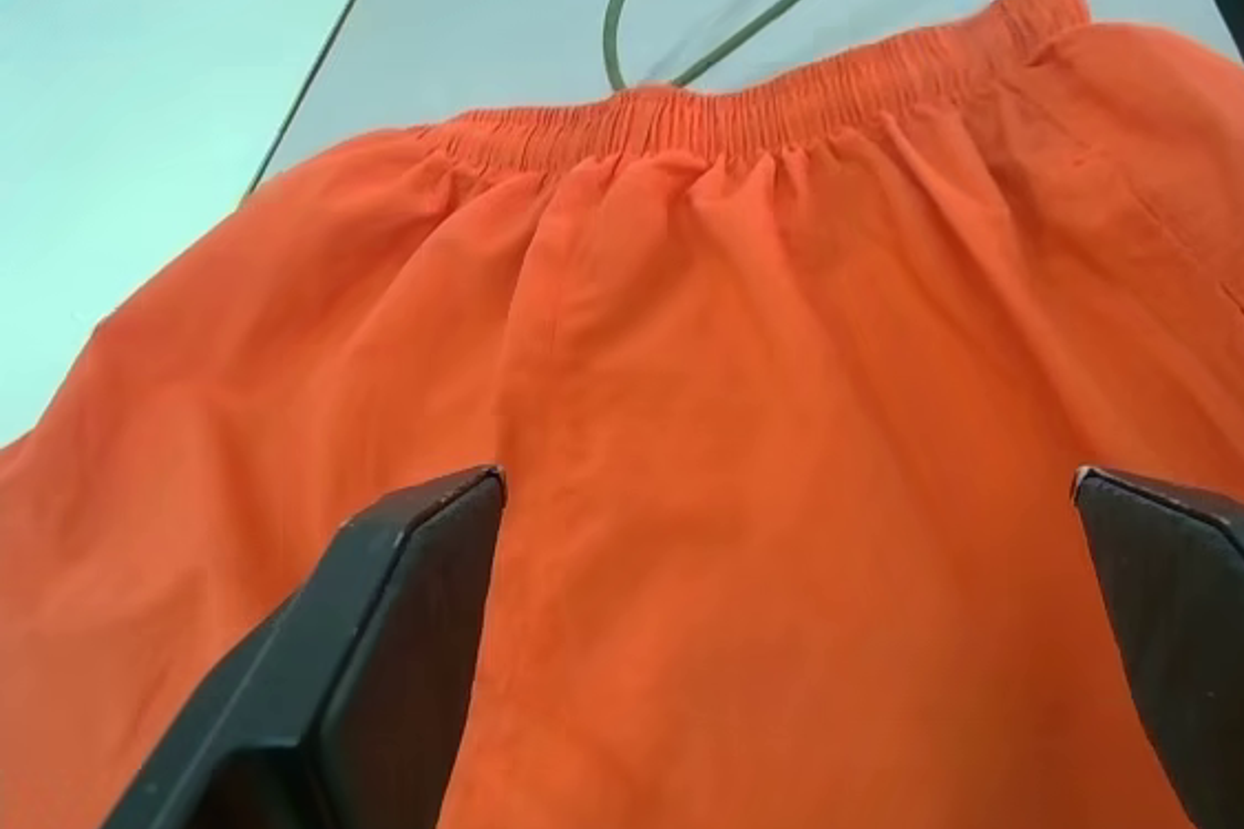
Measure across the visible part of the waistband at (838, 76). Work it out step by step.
Physical size ≈ 17.7 cm
Endpoints: (480, 168), (1089, 13)
Size in pixels = √((1089 - 480)² + (168 - 13)²) = 628 px
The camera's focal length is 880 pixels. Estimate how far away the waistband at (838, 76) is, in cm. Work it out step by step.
Distance from the camera = focal length · physical size / size in pixels = 880 · 17.7 / 628 = 24.8 cm
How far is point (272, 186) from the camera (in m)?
0.254
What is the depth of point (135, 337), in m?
0.230
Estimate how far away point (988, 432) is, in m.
0.182
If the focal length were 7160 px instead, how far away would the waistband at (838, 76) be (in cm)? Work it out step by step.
Distance from the camera = focal length · physical size / size in pixels = 7160 · 17.7 / 628 = 201.8 cm
